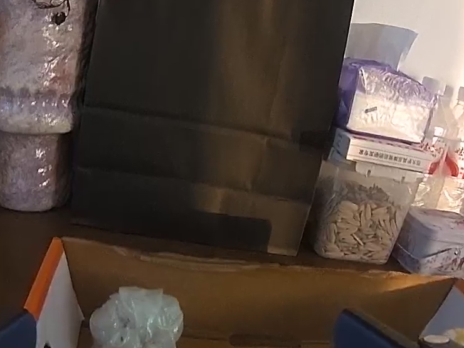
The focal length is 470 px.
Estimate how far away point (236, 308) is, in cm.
33.7
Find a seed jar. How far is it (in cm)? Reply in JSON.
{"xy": [362, 218], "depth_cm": 49.6}
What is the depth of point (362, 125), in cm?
44.3
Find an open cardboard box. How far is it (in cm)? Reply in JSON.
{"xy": [253, 281], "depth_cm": 32.9}
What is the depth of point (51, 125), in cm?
46.8
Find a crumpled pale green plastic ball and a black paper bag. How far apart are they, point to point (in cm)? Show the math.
Crumpled pale green plastic ball: at (137, 334), depth: about 27.7 cm
Black paper bag: at (209, 93), depth: about 46.4 cm
Difference in the image plane: about 19.6 cm
Depth difference = 46.4 - 27.7 = 18.7 cm
Total distance = sqrt(difference in the image plane^2 + depth difference^2) = sqrt(19.6^2 + 18.7^2) = 27.1 cm
